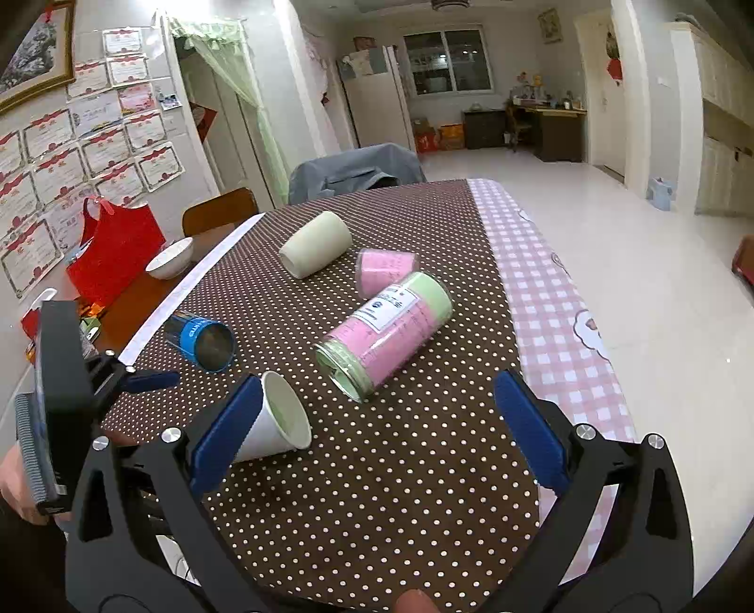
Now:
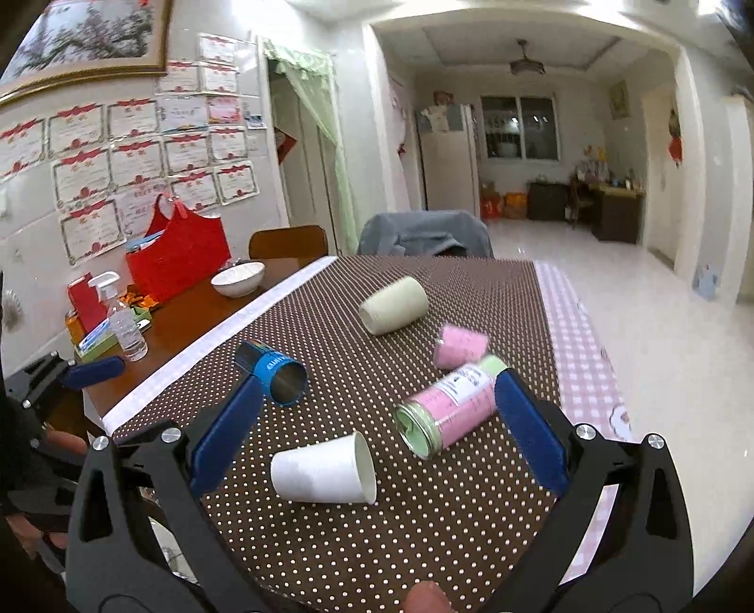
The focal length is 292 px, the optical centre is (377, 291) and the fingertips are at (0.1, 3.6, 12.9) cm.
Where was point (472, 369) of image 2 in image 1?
[394, 290]
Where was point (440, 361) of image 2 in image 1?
[364, 290]
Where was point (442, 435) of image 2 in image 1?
[368, 372]
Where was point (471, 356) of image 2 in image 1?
[396, 278]
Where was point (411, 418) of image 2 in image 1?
[328, 358]
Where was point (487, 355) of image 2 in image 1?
[414, 273]
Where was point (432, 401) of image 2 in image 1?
[348, 333]
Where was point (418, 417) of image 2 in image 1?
[335, 354]
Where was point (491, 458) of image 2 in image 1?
[437, 390]
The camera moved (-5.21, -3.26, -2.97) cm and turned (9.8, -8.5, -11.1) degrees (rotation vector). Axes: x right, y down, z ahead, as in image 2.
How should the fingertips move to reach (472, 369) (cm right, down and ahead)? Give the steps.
In image 1: (394, 290)
Lens distortion: too large to triangulate
Depth by eye: about 29.4 cm
Right of the camera: about 10.2 cm
Down from the camera: about 8.4 cm
From the fingertips = (right, down, depth) - fingertips = (10.2, 8.4, 29.4) - (0.1, 3.6, 12.9) = (10.1, 4.8, 16.5) cm
Between the fingers? no
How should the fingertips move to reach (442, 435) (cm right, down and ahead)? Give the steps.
In image 1: (368, 372)
Lens distortion: too large to triangulate
Depth by eye: about 24.7 cm
Right of the camera: about 6.1 cm
Down from the camera: about 13.7 cm
From the fingertips = (right, down, depth) - fingertips = (6.1, 13.7, 24.7) - (0.1, 3.6, 12.9) = (6.0, 10.1, 11.8) cm
Between the fingers? no
